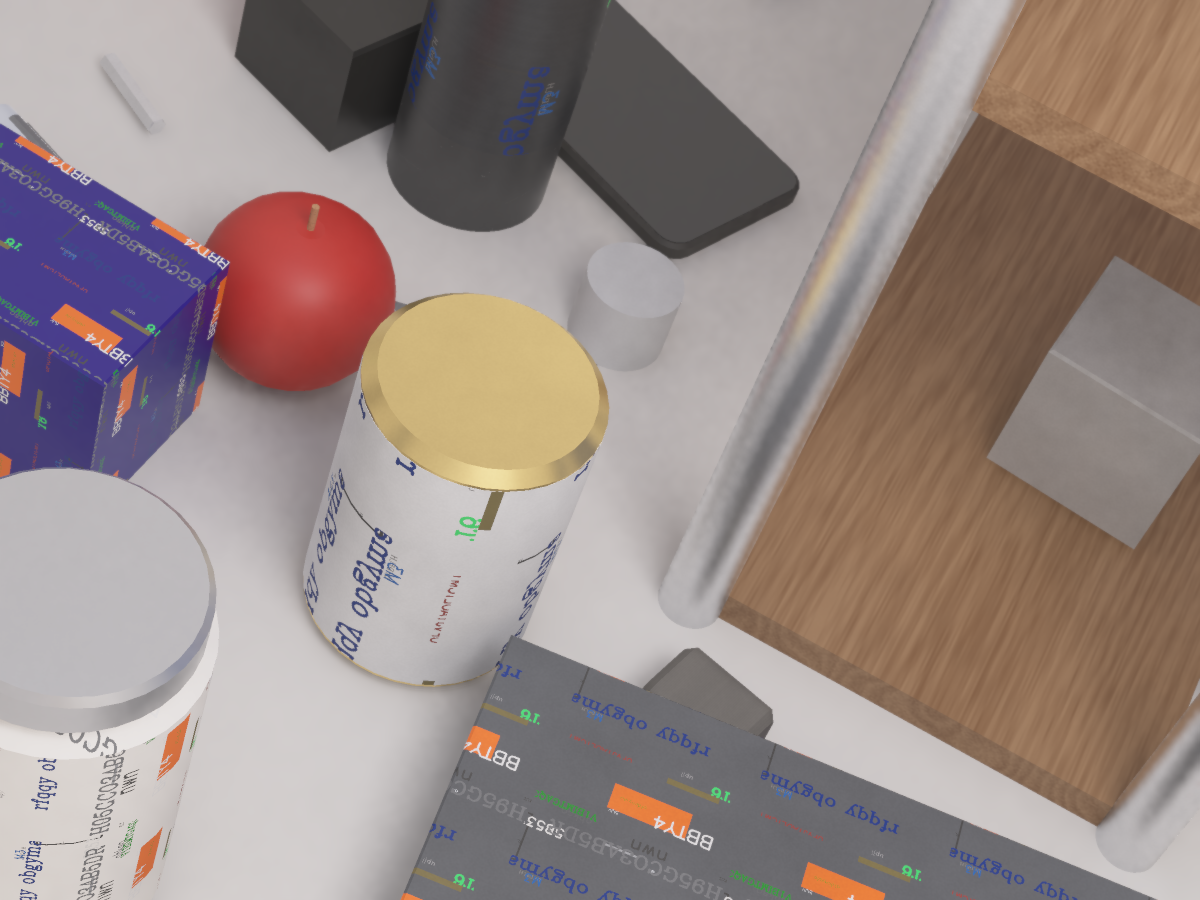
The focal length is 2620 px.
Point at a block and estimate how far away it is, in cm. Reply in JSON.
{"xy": [332, 60], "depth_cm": 92.9}
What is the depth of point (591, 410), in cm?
76.3
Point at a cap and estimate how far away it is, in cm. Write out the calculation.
Position in the image: (626, 305)
Opposite edges: (579, 288), (671, 325)
Size in pixels = sqrt((671 - 579)^2 + (325 - 288)^2) = 99 px
Real size ≈ 3.4 cm
Depth = focal length * real size / size in pixels = 2620 * 3.4 / 99 = 90.0 cm
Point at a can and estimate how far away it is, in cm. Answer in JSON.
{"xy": [452, 486], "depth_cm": 74.1}
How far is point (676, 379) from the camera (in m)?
0.931
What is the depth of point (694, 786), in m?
0.774
